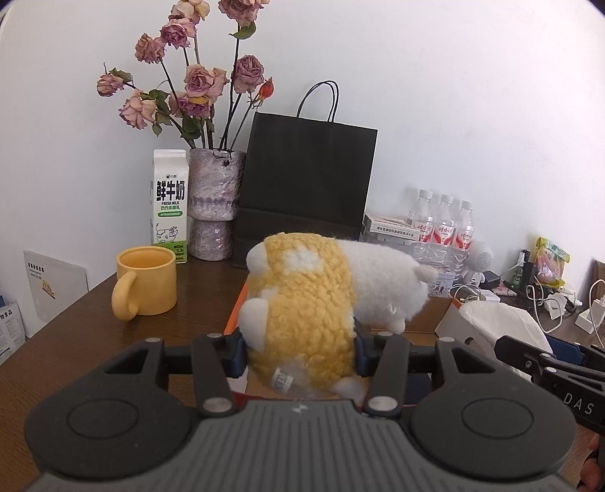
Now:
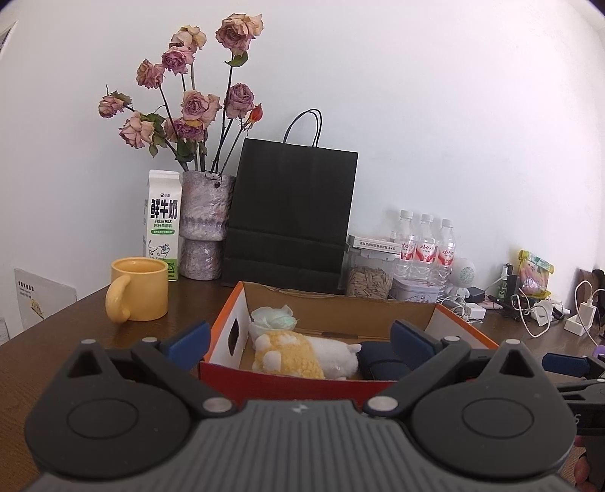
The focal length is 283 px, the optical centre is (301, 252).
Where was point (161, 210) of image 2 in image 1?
[167, 192]
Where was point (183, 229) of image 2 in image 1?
[192, 209]
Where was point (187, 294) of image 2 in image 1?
[197, 276]
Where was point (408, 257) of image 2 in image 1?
[426, 239]
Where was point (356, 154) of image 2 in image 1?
[375, 131]
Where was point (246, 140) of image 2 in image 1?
[256, 114]
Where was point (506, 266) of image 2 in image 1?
[523, 252]
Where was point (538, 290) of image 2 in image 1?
[553, 279]
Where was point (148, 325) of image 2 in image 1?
[157, 319]
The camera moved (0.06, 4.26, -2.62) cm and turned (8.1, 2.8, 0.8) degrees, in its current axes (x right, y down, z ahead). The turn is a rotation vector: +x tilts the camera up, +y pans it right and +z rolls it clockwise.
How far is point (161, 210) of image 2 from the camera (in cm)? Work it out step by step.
Same point in image 1: (167, 192)
Lens distortion: too large to triangulate
Estimated depth ≈ 52.3 cm
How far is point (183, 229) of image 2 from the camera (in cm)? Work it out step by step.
Same point in image 1: (192, 209)
Lens distortion: too large to triangulate
Estimated depth ≈ 57.6 cm
